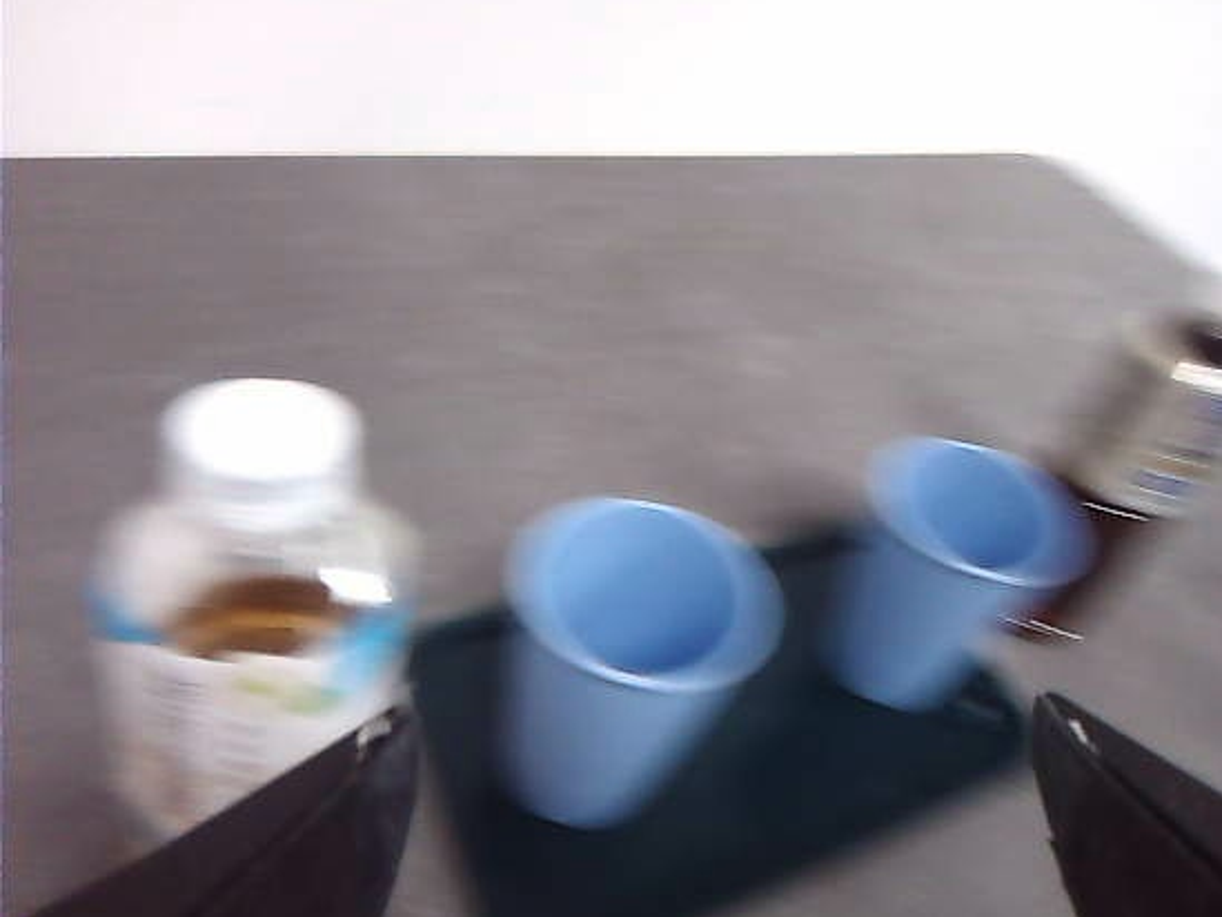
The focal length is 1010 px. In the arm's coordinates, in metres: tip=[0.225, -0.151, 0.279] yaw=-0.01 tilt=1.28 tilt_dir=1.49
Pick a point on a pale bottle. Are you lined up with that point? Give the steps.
Pale bottle: pixel (250, 597)
Where the gripper would land if it went straight down: below the image
Error right in the image ≈ -0.088 m
Error up in the image ≈ 0.075 m
Image right, in the arm's axes = (cos(yaw), sin(yaw)) = (cos(-0.01), sin(-0.01)) = (1.000, -0.010)
Image up, in the arm's axes = (-sin(yaw), cos(yaw)) = (0.010, 1.000)
Move = error right · image right + error up · image up = -0.088 · (1.000, -0.010) + 0.075 · (0.010, 1.000) = (-0.087, 0.076) m
Goal = tip + move = (0.225, -0.151) + (-0.087, 0.076) = (0.138, -0.075) m
Distance to move = √((-0.087)² + 0.076²) = 0.116 m
Lined up (within 0.02 m)? 0.116 ≥ 0.02, so no
